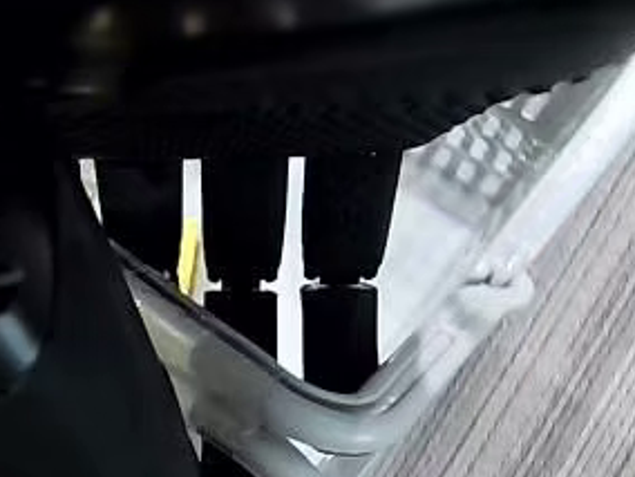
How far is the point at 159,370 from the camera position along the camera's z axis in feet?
0.237

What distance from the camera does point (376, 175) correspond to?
0.115 m

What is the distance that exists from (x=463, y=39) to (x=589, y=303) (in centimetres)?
64.6

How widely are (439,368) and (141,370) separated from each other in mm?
85

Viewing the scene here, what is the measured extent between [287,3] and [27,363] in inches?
1.36

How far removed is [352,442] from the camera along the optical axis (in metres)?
0.119

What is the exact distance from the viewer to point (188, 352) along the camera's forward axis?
109 mm

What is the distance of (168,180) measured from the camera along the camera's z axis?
0.121 meters

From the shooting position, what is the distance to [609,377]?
0.632 metres

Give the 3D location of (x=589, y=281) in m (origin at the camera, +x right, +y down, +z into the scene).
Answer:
(0.241, 0.044, 0.671)

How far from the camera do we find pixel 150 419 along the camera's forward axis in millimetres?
68

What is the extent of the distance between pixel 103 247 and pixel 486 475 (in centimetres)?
59.1

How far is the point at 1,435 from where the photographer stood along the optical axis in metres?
0.054

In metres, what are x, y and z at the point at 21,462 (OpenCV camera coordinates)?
(-0.027, 0.020, 0.056)

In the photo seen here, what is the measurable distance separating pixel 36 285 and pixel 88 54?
19 mm

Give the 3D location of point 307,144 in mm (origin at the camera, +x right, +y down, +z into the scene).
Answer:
(-1, -10, 75)

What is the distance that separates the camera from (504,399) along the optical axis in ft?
2.046
